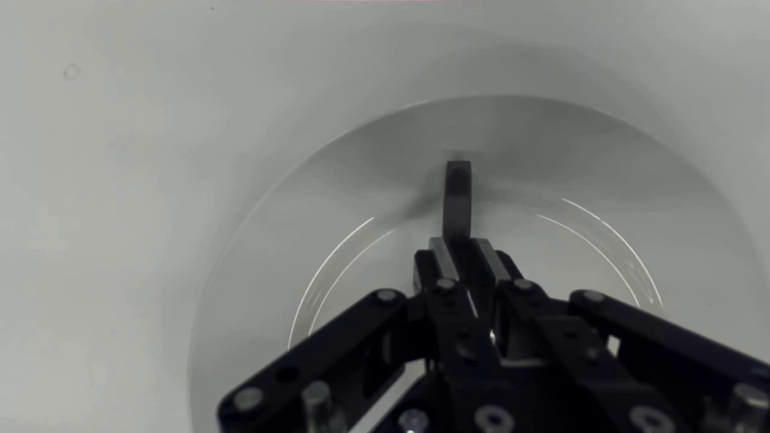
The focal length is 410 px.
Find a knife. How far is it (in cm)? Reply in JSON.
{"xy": [457, 199], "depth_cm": 17.0}
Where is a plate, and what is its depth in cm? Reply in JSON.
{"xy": [264, 240], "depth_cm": 17.3}
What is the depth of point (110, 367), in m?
0.199
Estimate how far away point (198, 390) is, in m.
0.180
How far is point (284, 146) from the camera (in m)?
0.191
